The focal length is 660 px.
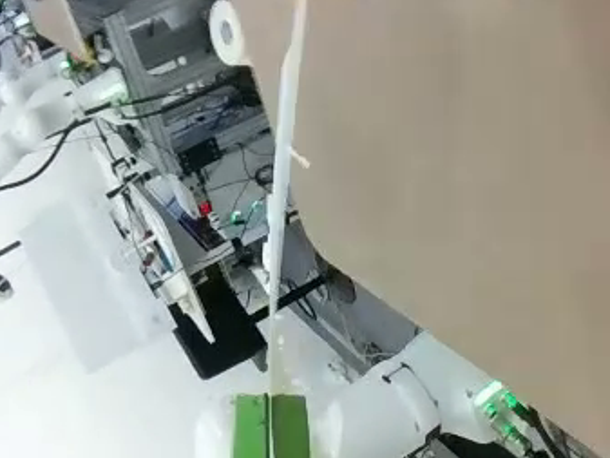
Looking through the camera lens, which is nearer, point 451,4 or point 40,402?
point 451,4

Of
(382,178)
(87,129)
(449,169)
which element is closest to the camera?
(449,169)

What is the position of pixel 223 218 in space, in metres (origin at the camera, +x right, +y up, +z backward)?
(-0.356, 0.049, -2.864)

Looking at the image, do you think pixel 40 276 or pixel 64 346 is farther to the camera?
pixel 64 346

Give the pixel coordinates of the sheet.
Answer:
[281,162]

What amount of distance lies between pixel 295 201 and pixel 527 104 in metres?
0.460

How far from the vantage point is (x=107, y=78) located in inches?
82.94

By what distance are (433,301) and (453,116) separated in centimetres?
22.0

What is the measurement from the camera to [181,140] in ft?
7.522

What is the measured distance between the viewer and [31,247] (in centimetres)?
225.5

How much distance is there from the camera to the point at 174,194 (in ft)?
9.206

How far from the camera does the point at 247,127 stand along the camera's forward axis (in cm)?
248.1

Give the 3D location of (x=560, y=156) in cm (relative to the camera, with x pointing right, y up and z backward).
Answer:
(14.9, 4.4, -36.7)

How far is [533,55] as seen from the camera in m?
0.347

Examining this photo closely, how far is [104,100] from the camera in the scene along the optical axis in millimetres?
2091

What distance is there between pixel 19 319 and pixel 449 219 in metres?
2.432

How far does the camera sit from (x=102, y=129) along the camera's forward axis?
2638 millimetres

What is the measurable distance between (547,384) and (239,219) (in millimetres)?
2429
